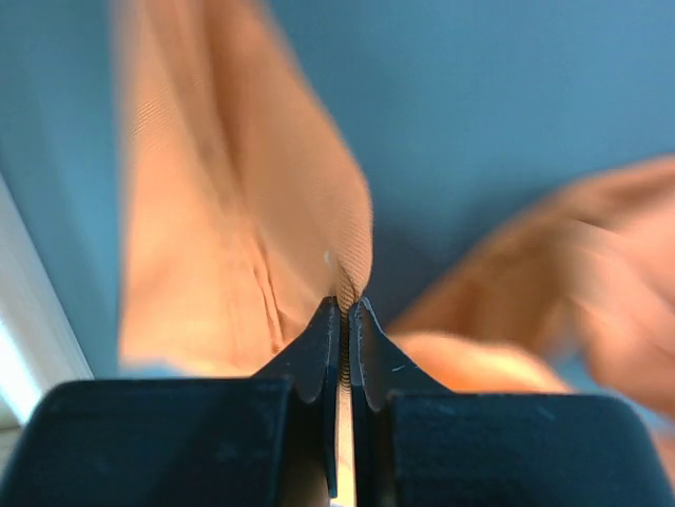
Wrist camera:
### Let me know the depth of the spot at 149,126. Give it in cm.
It's 22.0 centimeters away.

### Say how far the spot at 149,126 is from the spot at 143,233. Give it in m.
About 0.062 meters, straight-line.

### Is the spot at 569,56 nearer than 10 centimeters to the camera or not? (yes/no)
No

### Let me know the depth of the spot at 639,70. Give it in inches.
Its depth is about 10.7 inches.

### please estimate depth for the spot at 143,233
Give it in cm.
Somewhere near 24.2 centimeters.

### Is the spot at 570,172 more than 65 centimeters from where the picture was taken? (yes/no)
No

